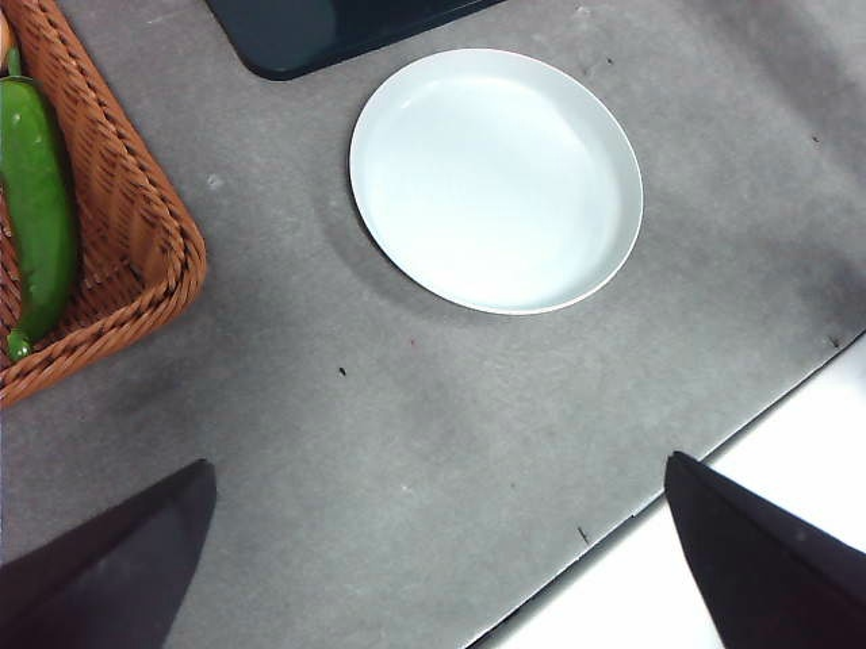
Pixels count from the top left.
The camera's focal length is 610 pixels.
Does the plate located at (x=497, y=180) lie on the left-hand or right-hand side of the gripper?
right
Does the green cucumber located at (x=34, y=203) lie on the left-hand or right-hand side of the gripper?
left
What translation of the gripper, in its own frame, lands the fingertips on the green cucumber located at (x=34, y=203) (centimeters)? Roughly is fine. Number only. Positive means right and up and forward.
[-20, 2, 20]
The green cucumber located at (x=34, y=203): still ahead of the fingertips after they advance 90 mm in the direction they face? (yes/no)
Yes
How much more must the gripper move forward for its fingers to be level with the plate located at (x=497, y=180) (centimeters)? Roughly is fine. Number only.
30
